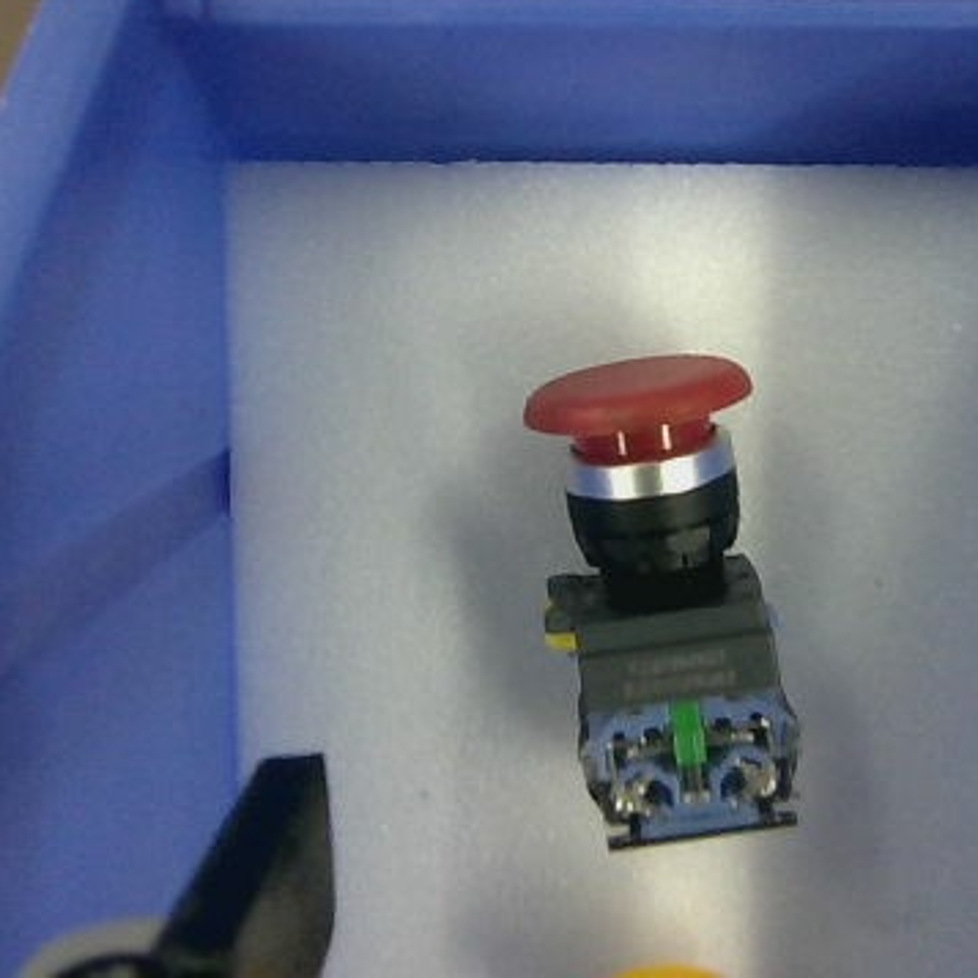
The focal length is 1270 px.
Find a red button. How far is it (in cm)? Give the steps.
Position in the image: (639, 409)
Endpoints: (527, 422), (739, 398)
Size in pixels = sqrt((739 - 527)^2 + (422 - 398)^2) = 213 px
Real size: about 3.6 cm
Depth = focal length * real size / size in pixels = 1270 * 3.6 / 213 = 21.5 cm
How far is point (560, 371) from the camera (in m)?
0.24
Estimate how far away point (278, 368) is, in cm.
23.5
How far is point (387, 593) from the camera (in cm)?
23.9
